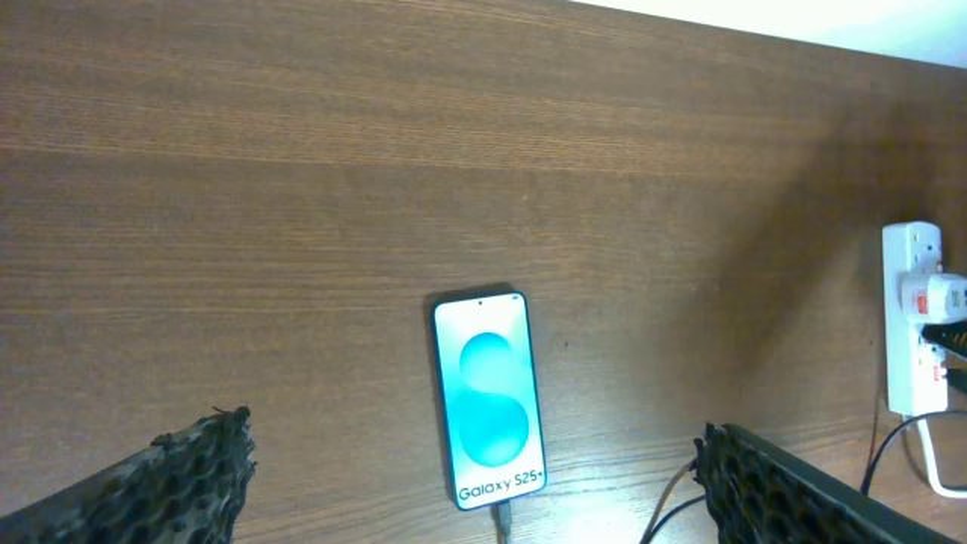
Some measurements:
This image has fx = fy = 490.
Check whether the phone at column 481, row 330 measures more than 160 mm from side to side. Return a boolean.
false
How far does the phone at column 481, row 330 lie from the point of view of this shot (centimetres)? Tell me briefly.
The phone at column 481, row 330 appears at a camera distance of 37.2 cm.
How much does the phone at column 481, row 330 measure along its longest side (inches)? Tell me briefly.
At full length, the phone at column 481, row 330 measures close to 6.1 in.
